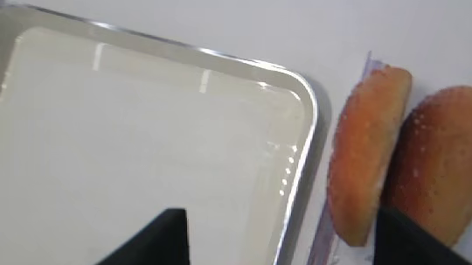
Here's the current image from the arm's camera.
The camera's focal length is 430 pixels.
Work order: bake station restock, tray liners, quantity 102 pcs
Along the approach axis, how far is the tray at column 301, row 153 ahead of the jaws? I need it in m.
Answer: About 0.161 meters.
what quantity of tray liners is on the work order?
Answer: 102 pcs
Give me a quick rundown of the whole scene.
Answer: A shallow, pale tray with a shiny metallic rim takes up the left side, and it looks empty. To its right are two orange-brown, bread-like pieces side by side on a light surface. Two dark, blurry gripper fingers show at the bottom edge.
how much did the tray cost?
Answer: The photo can't tell me what the tray cost.
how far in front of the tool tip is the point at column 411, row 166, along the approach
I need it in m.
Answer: 0.076 meters ahead.
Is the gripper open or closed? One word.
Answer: Open
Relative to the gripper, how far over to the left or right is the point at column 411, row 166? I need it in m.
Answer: My estimate is 0.061 meters to the right.
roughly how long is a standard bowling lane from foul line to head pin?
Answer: It's 60 feet, or about 18.3 metres.
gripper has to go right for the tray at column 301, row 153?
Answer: yes
